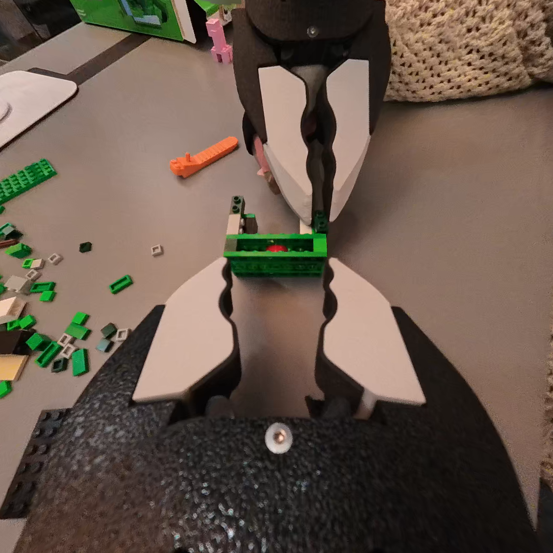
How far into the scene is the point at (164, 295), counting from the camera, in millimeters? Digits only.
173
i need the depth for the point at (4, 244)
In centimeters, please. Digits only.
20.4
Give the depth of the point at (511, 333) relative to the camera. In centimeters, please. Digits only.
14.1
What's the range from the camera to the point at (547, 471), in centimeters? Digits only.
12.6
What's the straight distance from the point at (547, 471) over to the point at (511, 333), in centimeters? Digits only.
7.3
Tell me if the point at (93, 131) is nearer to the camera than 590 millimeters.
Yes.
